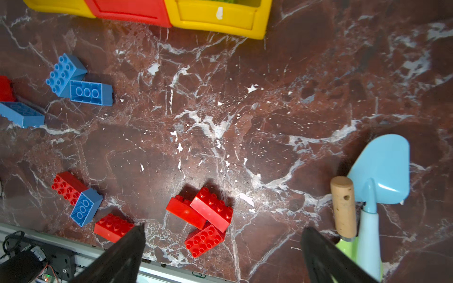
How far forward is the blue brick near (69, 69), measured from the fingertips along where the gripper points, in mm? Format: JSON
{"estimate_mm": 222}
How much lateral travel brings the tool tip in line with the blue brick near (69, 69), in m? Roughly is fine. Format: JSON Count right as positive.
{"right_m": -0.24}
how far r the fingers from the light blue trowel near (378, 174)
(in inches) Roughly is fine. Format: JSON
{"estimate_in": 9}
